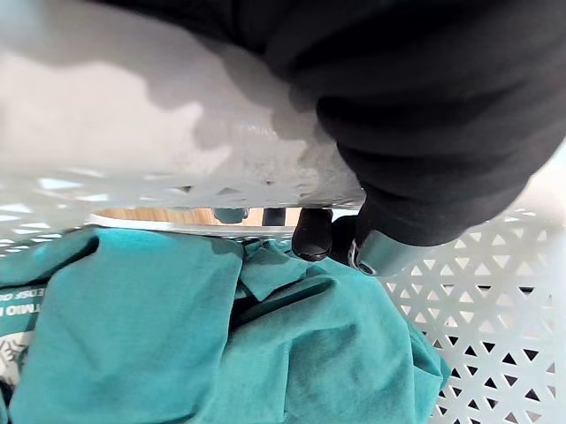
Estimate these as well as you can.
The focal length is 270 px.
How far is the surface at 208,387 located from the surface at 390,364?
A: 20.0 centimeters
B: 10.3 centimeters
B

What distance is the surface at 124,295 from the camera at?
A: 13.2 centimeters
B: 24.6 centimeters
A

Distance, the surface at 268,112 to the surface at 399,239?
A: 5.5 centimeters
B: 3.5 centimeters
A

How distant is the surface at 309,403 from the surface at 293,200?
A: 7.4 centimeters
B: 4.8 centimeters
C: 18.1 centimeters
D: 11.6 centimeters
D

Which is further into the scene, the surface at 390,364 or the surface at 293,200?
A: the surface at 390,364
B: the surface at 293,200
A

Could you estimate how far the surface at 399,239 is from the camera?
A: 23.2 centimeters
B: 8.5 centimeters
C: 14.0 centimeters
B

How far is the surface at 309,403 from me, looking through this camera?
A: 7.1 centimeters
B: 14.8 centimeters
B

